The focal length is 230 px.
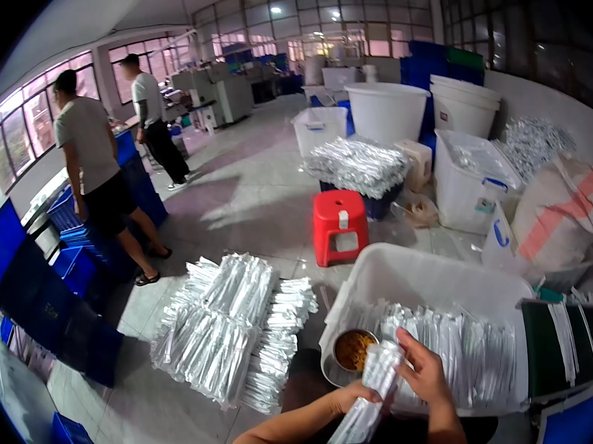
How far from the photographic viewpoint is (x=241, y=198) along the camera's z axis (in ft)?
6.141

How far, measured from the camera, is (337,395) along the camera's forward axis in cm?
31.1

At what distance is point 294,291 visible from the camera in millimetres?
841

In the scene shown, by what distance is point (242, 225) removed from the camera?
1.580 m

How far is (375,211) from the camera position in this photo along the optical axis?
4.636 feet

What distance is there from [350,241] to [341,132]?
1.192 metres

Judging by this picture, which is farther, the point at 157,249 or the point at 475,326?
the point at 157,249

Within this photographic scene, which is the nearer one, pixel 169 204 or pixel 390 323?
pixel 390 323

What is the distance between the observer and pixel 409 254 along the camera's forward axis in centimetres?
71.6

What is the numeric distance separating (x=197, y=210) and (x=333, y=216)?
1.291 m

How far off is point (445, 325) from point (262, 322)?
2.036 feet

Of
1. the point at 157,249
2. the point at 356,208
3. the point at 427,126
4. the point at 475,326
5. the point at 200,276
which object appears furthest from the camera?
the point at 427,126

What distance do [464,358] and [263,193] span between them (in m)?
1.766

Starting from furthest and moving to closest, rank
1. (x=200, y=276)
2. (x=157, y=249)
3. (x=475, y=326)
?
(x=157, y=249)
(x=200, y=276)
(x=475, y=326)

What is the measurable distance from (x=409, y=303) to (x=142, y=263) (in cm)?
164.1

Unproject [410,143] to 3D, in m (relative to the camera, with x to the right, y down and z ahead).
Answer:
(0.913, -0.654, 1.606)

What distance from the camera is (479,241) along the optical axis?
3.750 ft

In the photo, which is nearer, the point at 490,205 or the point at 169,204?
the point at 490,205

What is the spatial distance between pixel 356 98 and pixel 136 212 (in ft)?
6.395

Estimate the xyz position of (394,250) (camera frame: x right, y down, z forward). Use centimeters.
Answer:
(33.4, 9.5, 72.7)

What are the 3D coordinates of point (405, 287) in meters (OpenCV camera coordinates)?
(0.432, 0.259, 0.807)

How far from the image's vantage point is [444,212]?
125.5cm

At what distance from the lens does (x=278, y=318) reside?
75.4 cm
